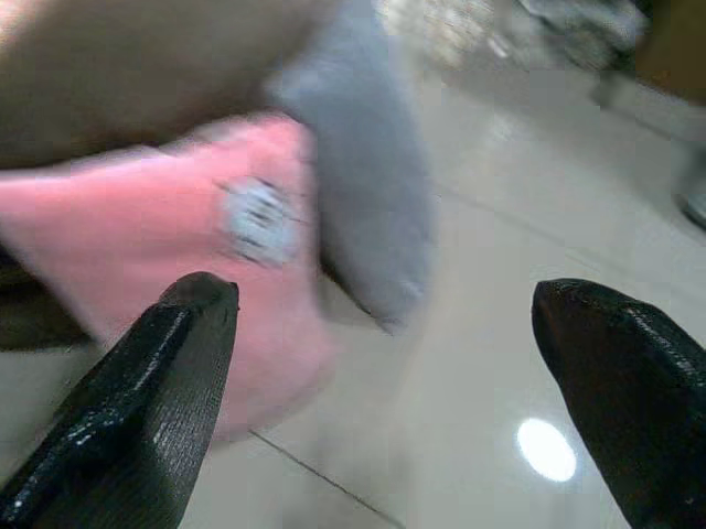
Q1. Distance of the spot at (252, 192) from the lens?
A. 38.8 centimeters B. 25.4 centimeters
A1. A

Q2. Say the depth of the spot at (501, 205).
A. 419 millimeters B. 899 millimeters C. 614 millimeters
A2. B

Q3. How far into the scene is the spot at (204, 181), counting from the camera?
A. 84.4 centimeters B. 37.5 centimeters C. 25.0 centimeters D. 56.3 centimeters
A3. B

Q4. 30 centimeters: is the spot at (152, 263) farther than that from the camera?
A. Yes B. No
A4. A

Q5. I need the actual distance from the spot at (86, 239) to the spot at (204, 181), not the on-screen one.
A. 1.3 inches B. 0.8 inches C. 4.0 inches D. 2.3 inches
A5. C

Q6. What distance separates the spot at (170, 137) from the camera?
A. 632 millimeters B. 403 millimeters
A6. B

